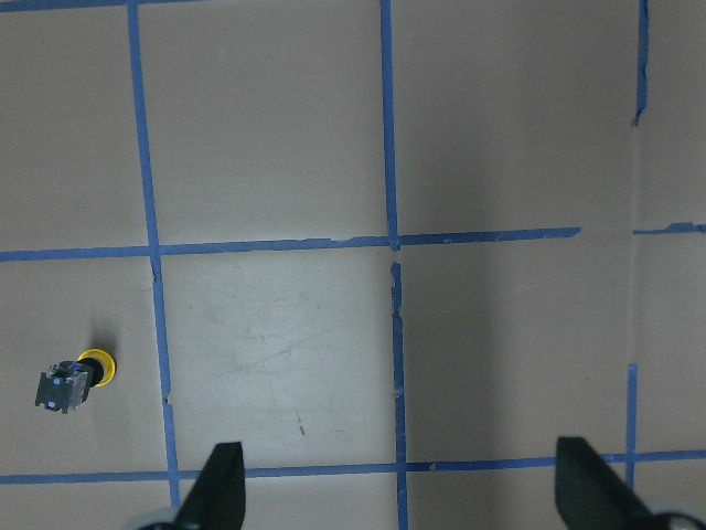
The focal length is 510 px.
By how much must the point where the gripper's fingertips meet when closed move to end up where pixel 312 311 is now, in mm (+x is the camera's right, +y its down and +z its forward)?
(-57, -12, 362)

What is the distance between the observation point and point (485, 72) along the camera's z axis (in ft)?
1.621

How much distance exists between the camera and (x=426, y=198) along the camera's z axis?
20.02 inches

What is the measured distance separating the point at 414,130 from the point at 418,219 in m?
0.086

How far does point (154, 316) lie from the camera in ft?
1.719

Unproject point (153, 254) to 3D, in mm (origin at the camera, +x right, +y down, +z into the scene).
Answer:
(-204, -13, 517)

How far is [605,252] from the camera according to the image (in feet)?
1.684

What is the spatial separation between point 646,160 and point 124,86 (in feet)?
1.697

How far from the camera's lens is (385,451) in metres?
0.538

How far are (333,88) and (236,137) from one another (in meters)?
0.106

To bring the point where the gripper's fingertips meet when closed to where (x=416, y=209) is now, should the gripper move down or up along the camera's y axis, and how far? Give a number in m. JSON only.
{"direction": "up", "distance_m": 0.115}

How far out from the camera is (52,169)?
507 mm

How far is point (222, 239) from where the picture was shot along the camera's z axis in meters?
0.514

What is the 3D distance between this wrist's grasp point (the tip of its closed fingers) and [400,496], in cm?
42.8

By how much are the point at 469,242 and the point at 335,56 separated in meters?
0.223

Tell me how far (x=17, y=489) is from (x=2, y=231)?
0.909 feet

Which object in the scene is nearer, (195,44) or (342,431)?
(195,44)

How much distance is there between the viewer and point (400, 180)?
507 millimetres

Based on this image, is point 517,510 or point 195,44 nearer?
point 195,44

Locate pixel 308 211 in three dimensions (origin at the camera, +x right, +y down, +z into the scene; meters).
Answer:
(-0.048, -0.056, 0.511)

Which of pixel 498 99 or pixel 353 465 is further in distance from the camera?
pixel 353 465

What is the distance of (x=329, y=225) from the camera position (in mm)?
512

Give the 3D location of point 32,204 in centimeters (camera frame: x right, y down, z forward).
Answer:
(-32.4, -6.2, 51.1)

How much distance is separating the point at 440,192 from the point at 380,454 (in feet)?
0.915

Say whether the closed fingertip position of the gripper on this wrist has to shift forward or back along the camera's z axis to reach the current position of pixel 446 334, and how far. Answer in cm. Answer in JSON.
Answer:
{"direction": "forward", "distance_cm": 36.4}
